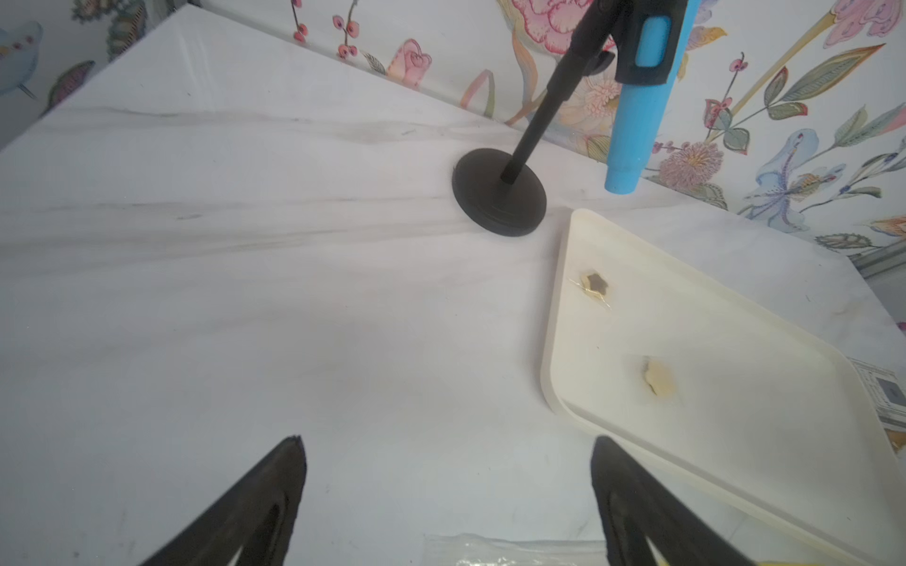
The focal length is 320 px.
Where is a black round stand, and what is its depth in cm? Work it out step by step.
Position in the image: (505, 209)
Opposite edges: (456, 164), (540, 221)
Size in the image = √((540 - 456)² + (221 - 164)²) = 102 px
True size ≈ 10.6 cm
Depth = focal length × true size / size in the image = 320 × 10.6 / 102 = 33.3 cm
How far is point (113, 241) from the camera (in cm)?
21.1
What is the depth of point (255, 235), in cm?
24.5
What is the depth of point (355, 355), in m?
0.23
